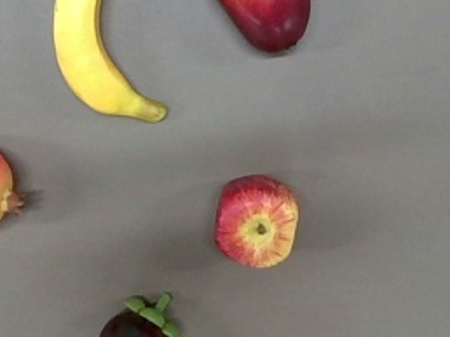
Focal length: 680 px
width check, the apple located at <259, 208> vs 44 mm: is it wider yes
How far from the camera would you say the apple located at <259, 208> is in mm? 503 mm
Quick check: how far is the apple located at <259, 208> from the banana located at <88, 68> in mm? 165 mm
